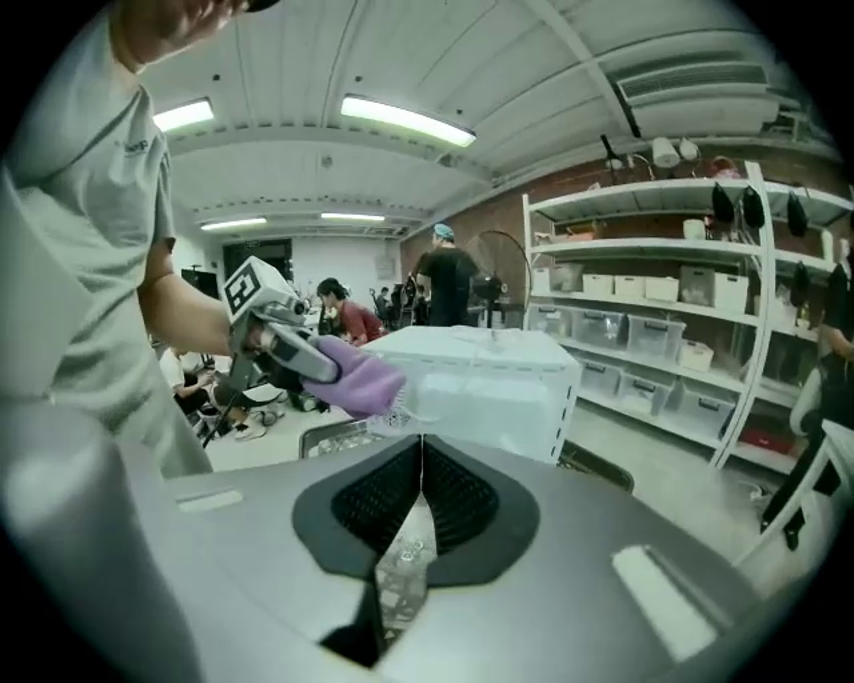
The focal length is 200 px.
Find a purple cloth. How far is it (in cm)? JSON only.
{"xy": [366, 390], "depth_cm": 19.2}
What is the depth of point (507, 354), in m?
0.365
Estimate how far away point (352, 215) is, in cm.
346.4
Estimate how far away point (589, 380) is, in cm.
143.4
